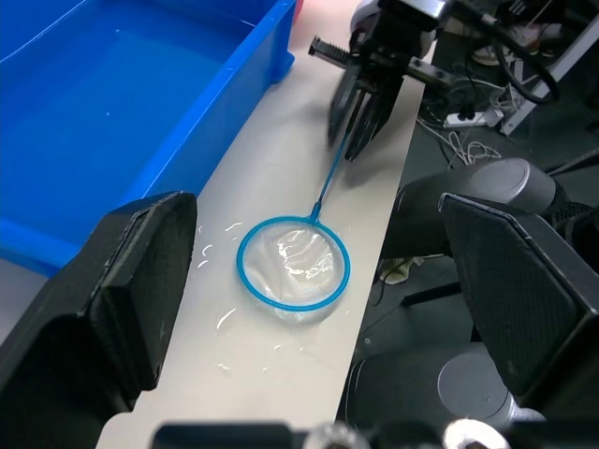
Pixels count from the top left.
Identify whichever of the surface at (x=306, y=415) and the surface at (x=320, y=240) lies farther from the camera.
The surface at (x=320, y=240).
How far from the surface at (x=542, y=184) is the surface at (x=306, y=415)?
0.304 m.
Tell me how far into the scene the surface at (x=436, y=75) sits, measured from the camera.
0.270 m.
am i right that the surface at (x=542, y=184) is further from camera than the surface at (x=202, y=296)
Yes.
The surface at (x=531, y=172) further away than the surface at (x=342, y=341)?
Yes.
